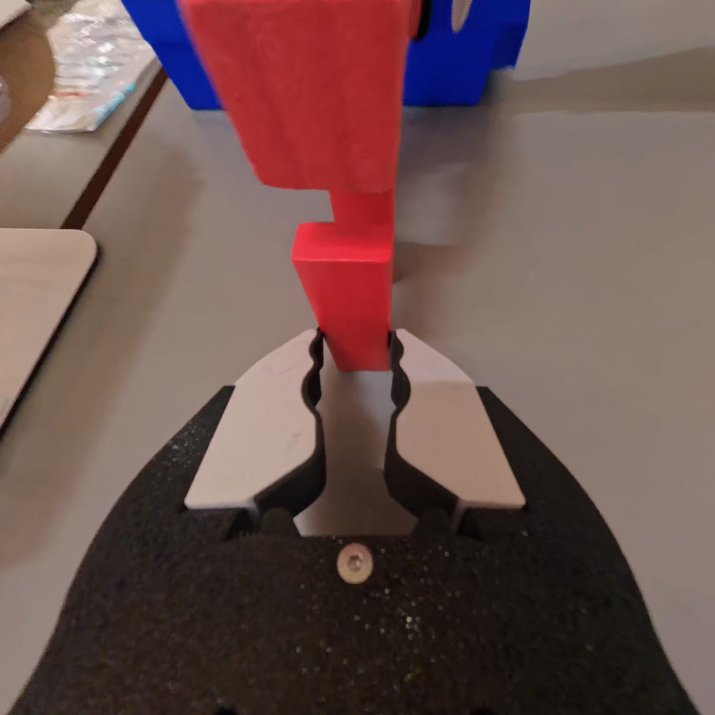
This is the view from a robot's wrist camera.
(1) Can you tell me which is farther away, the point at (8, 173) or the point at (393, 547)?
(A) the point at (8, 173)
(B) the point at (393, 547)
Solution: A
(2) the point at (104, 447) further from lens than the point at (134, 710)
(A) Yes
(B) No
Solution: A
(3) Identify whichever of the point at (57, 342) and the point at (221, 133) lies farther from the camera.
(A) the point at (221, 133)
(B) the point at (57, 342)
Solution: A
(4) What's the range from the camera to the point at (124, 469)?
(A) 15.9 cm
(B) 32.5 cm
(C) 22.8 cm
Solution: A
